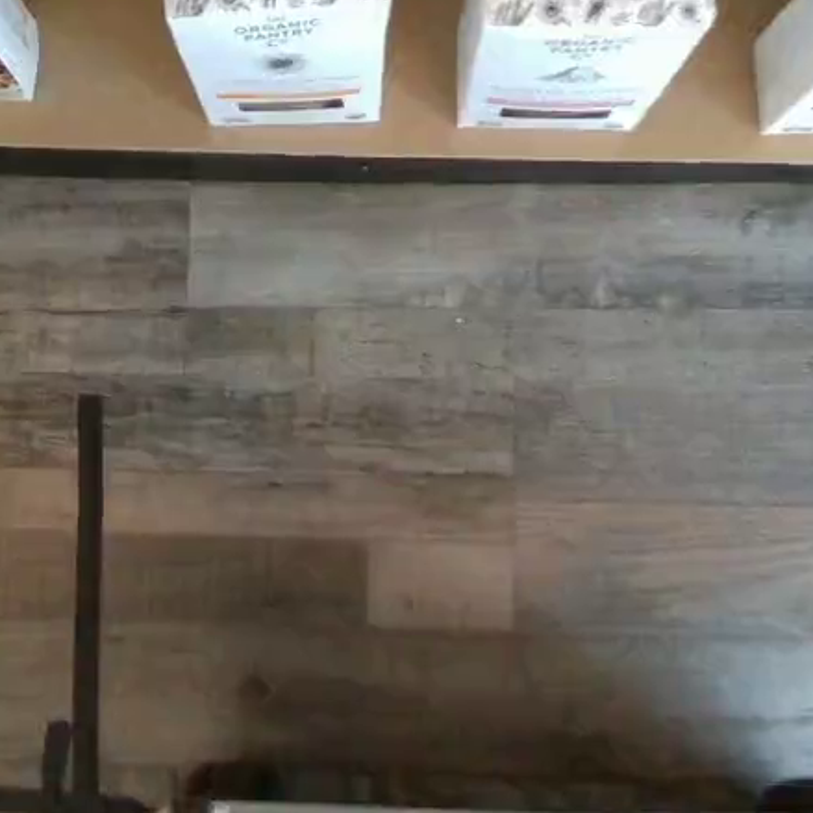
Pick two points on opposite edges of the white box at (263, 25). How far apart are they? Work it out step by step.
Real span ≈ 12.1 cm
Endpoints: (169, 25), (387, 25)
Apparent span = 387 − 169 = 218 px
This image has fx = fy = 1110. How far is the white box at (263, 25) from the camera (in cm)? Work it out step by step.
Depth = focal length × real span / apparent span = 1110 × 12.1 / 218 = 61.6 cm
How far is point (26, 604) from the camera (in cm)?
82.9
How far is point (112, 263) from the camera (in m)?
0.853
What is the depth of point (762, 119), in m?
0.761
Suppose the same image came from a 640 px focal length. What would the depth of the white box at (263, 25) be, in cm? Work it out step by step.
Depth = focal length × real span / apparent span = 640 × 12.1 / 218 = 35.5 cm
